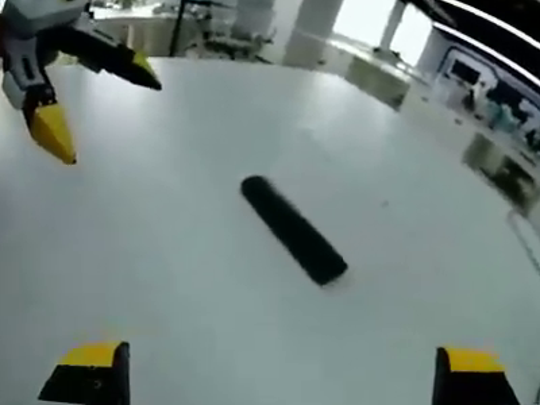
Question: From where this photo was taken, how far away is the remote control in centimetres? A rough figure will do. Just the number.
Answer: 29

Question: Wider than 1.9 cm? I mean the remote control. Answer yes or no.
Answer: yes

